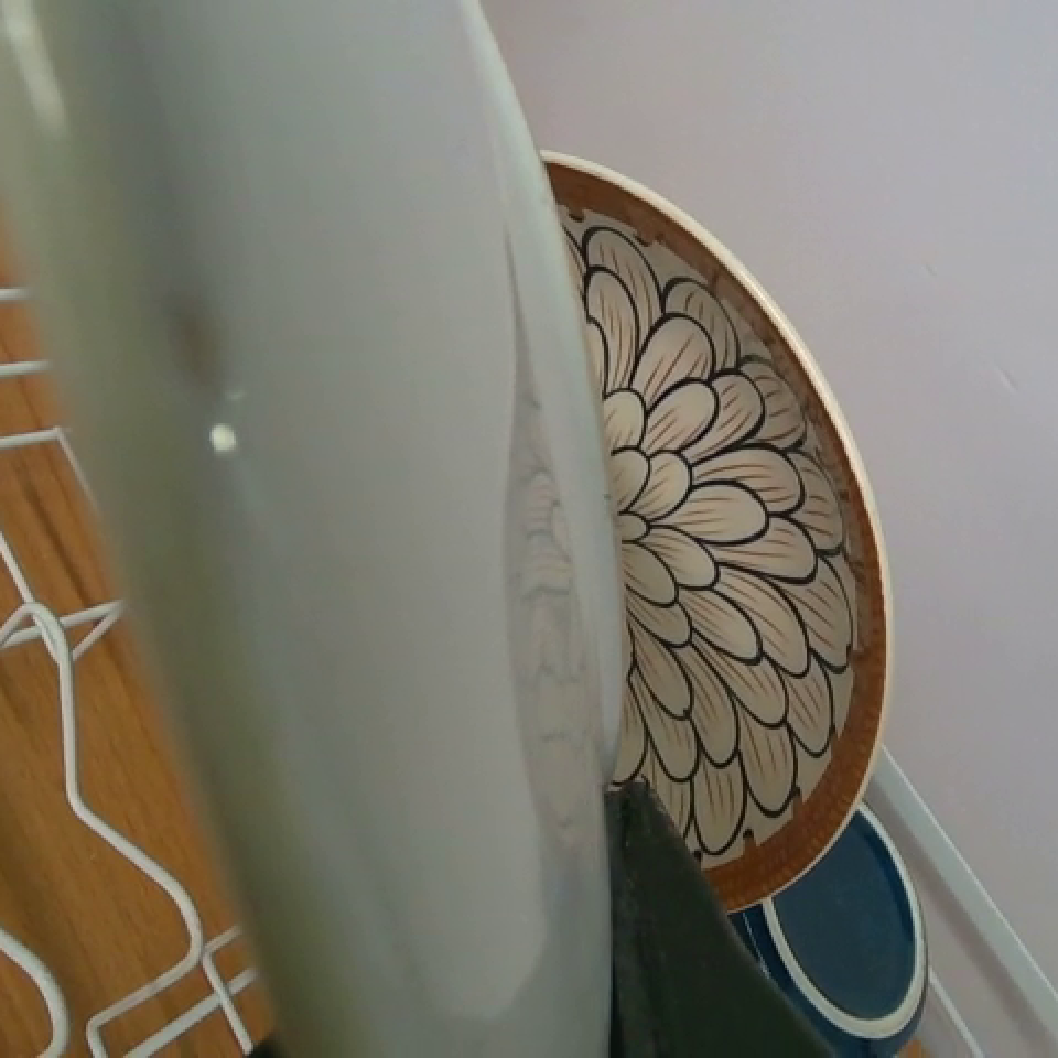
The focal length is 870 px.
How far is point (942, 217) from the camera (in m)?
0.300
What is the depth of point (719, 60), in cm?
33.8
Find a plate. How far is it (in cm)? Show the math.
Location: (750, 527)
Opposite edges: (700, 227), (773, 891)
Size in pixels = sqrt((773 - 700)**2 + (891 - 227)**2) = 668 px
Actual size ~ 14.9 cm
Distance = focal length * actual size / size in pixels = 870 * 14.9 / 668 = 19.4 cm
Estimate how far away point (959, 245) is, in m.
0.299
